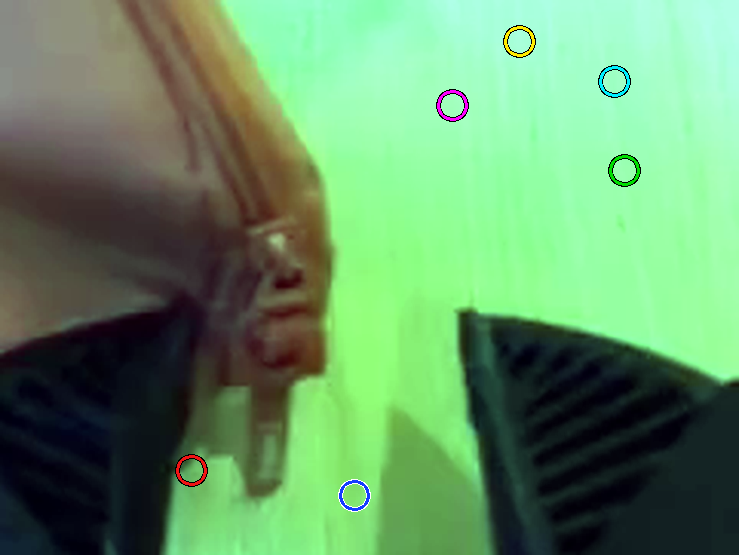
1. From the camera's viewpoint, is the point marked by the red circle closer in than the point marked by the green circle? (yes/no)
Yes
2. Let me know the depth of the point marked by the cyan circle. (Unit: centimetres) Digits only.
30.8
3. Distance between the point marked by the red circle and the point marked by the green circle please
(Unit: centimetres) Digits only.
14.0
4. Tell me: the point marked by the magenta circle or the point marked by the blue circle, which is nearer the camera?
point marked by the blue circle
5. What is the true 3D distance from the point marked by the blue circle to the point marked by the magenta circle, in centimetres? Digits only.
10.4
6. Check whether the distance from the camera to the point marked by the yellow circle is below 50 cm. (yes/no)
Yes
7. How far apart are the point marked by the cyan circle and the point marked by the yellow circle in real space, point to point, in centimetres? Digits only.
2.9
